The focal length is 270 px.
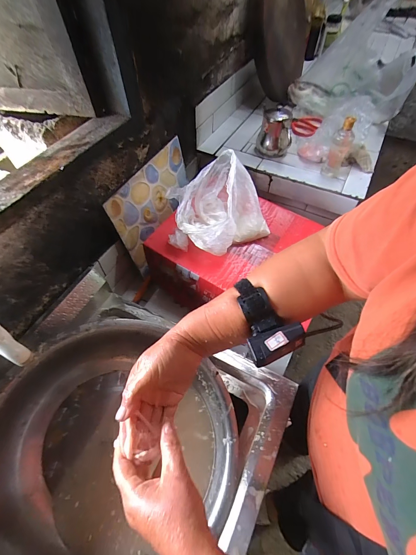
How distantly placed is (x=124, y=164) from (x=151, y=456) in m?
0.538

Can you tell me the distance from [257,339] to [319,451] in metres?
0.191

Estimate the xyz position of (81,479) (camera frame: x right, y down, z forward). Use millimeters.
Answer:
(-223, 354, 480)

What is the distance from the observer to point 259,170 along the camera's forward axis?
0.776 meters

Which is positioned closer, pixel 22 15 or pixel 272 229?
pixel 22 15

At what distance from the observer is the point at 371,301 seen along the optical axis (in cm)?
25.4

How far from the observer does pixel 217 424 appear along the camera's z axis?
0.508 metres

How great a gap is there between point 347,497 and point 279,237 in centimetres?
50.5

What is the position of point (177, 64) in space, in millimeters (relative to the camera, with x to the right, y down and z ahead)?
(-68, -470, 604)

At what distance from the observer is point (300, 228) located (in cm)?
69.0

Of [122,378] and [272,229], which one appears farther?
[272,229]

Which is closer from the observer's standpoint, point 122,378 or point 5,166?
point 122,378

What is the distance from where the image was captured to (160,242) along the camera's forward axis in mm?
623

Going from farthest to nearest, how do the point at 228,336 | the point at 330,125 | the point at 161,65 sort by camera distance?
the point at 330,125 → the point at 161,65 → the point at 228,336

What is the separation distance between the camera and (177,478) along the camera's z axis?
0.917 feet

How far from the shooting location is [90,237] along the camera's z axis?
0.581 m

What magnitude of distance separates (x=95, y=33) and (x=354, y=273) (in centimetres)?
55.7

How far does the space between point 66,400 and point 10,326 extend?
6.83 inches

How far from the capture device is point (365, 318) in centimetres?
26.0

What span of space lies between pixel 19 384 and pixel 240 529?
1.357 ft

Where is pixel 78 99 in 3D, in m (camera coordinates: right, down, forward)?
(-0.253, -0.347, 0.534)

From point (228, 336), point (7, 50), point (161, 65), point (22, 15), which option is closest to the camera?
point (228, 336)

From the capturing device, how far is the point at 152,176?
2.179 feet
